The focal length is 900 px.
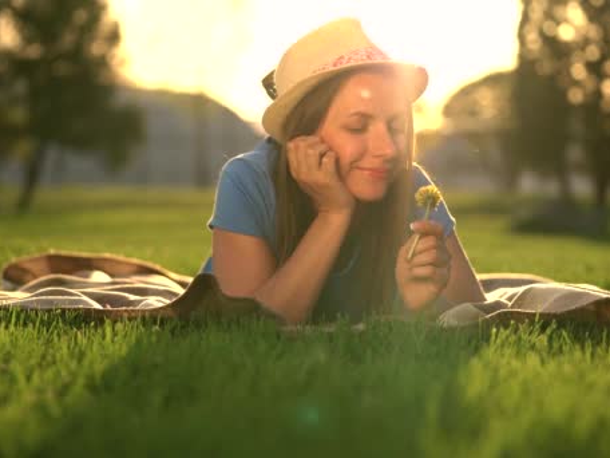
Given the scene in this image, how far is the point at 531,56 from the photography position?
2710cm

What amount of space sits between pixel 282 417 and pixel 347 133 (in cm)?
171

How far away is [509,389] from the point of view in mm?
2761

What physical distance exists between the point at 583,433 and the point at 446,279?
5.43 feet

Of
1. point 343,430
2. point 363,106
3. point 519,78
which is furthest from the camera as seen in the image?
point 519,78

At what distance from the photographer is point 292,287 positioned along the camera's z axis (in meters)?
3.99

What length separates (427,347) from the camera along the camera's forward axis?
3.43 meters

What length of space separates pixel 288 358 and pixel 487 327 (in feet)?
3.63

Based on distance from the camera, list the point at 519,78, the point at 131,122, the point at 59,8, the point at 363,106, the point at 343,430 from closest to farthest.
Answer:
the point at 343,430 → the point at 363,106 → the point at 519,78 → the point at 59,8 → the point at 131,122

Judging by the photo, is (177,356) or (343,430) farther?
(177,356)

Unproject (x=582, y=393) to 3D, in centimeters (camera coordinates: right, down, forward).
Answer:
(85, 50, 275)

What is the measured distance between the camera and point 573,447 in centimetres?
223

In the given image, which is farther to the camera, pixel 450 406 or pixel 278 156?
pixel 278 156

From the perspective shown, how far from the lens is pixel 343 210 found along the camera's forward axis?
395cm

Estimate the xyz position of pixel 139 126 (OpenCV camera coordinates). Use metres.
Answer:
(-7.46, -4.63, 41.10)

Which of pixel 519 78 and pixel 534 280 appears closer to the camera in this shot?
pixel 534 280

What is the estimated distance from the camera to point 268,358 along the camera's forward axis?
3224mm

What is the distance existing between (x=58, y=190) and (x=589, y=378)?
5116 centimetres

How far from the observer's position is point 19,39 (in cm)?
3295

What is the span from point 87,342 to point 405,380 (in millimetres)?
1366

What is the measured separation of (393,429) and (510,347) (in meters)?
1.28

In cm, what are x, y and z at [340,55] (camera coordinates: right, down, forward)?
(16, -77, 399)

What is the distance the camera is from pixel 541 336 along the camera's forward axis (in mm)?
3626
